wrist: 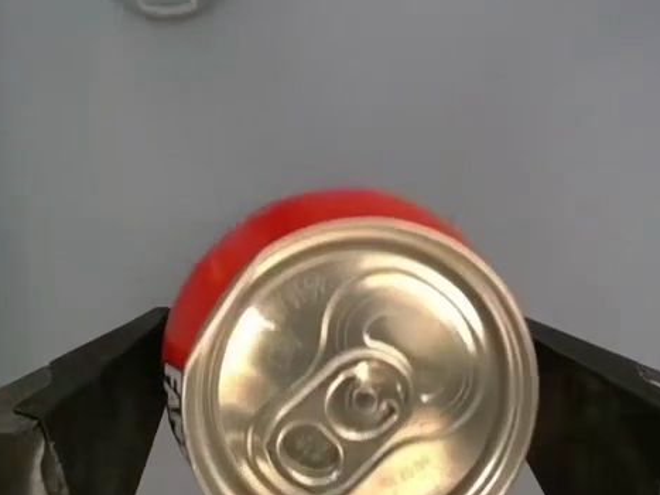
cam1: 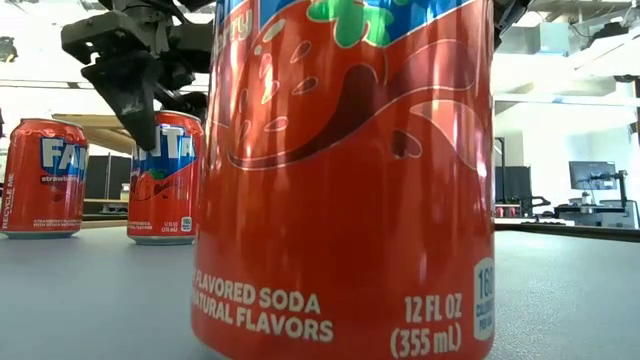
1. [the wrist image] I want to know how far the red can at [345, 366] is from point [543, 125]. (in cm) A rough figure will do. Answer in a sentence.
distance from the red can at [345, 366] to point [543, 125] is roughly 18 cm
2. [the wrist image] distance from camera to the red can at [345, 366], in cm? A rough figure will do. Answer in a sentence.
In camera coordinates, the red can at [345, 366] has a depth of 8 cm.
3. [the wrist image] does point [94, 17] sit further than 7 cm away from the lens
Yes.
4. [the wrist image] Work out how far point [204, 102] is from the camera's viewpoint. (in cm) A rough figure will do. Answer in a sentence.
Point [204, 102] is at a depth of 18 cm.
